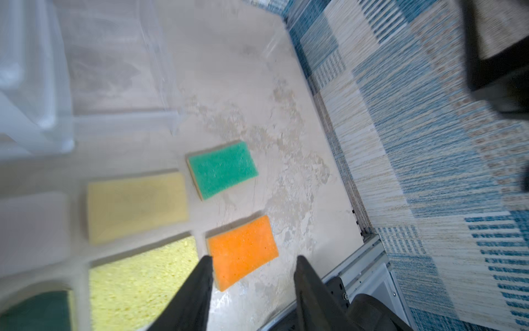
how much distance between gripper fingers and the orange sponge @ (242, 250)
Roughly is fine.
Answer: approximately 0.23 m
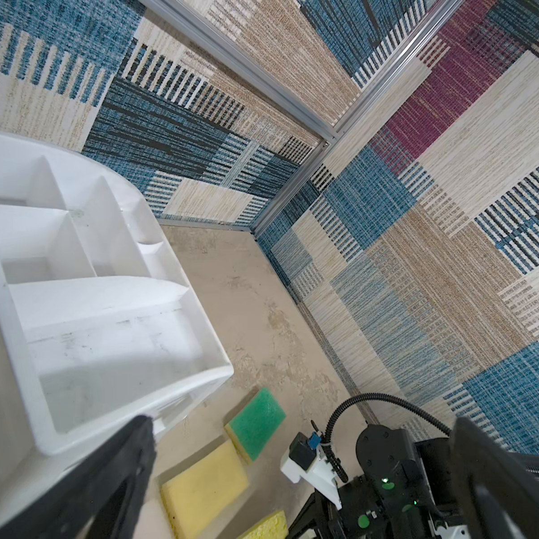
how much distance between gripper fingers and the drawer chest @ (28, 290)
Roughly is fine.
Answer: approximately 0.19 m
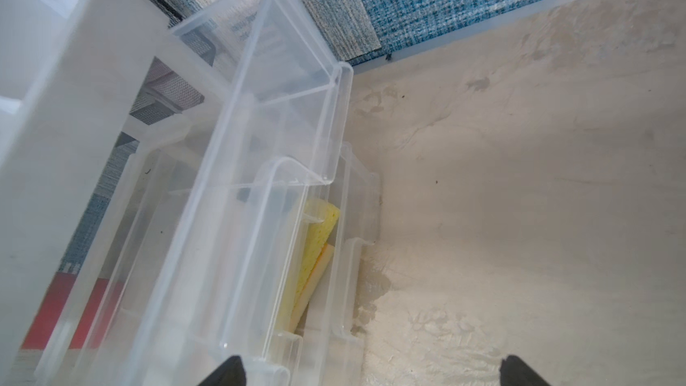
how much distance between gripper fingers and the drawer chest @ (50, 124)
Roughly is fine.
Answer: approximately 0.16 m
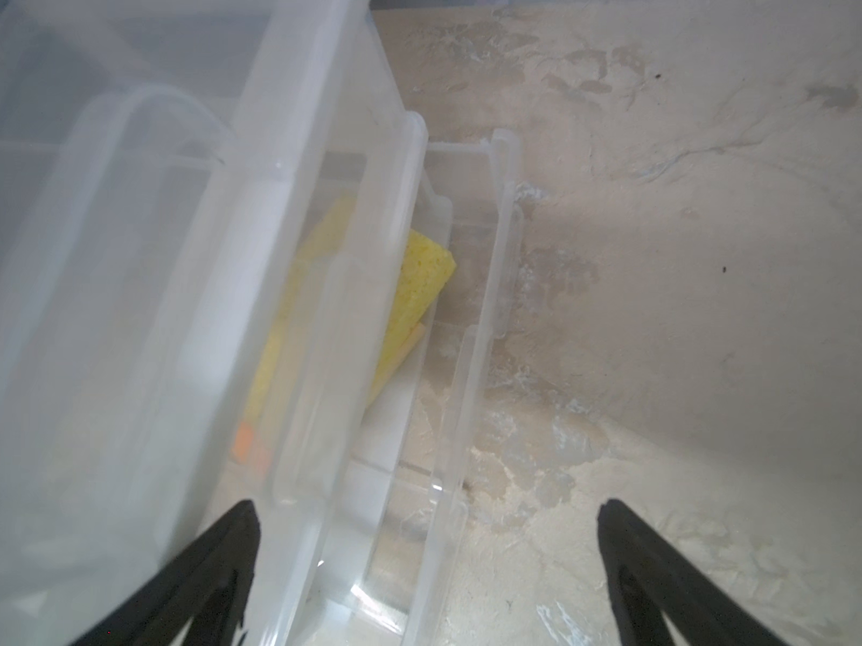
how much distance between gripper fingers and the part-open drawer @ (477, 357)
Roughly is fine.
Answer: approximately 0.12 m
